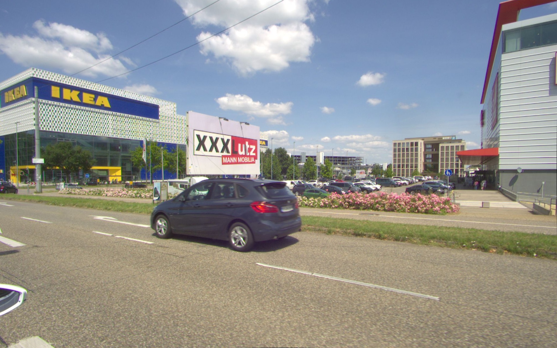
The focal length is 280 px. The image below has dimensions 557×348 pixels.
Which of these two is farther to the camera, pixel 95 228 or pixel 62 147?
pixel 62 147

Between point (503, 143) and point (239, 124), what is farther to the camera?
point (503, 143)

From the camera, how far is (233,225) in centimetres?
621

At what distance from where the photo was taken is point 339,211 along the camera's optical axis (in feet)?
40.8

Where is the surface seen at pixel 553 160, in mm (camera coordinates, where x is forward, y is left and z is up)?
(40765, -39281, 2644)

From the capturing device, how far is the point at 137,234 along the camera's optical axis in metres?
8.10

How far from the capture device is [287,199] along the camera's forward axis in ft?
19.7

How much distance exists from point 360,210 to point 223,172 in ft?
41.4

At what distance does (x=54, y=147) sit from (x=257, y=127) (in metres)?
74.6

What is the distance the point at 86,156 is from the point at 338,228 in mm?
85426

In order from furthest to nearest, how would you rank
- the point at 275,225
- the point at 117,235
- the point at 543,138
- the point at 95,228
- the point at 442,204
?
the point at 543,138 > the point at 442,204 > the point at 95,228 > the point at 117,235 > the point at 275,225

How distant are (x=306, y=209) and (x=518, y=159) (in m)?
50.9

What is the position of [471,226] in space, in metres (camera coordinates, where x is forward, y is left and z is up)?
(8.51, -5.76, -1.36)

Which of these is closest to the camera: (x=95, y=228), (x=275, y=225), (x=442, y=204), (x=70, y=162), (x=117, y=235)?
(x=275, y=225)

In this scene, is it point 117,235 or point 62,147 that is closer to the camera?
point 117,235

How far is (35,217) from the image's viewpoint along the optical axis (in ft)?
38.3

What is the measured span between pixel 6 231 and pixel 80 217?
129 inches

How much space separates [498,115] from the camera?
48.7 metres

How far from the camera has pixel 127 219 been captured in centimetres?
1107

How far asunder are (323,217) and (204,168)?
13.0 metres

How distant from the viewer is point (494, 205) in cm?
2711

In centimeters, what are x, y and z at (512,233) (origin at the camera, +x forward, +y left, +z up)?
(731, -600, -132)

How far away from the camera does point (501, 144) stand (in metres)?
44.0
